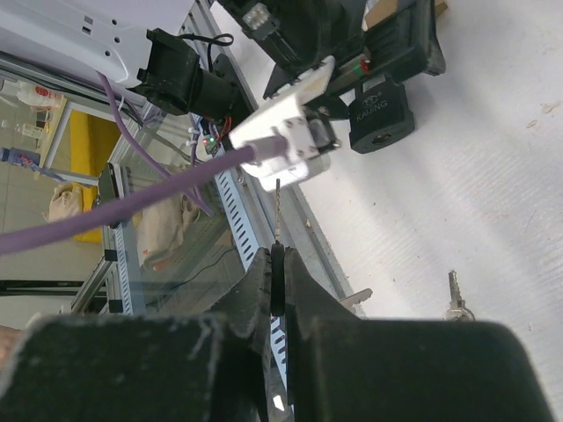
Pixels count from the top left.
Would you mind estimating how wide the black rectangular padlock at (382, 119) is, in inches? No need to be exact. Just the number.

2

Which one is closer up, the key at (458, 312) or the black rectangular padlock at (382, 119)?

key

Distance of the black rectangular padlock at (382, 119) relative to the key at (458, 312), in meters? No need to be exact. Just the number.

0.16

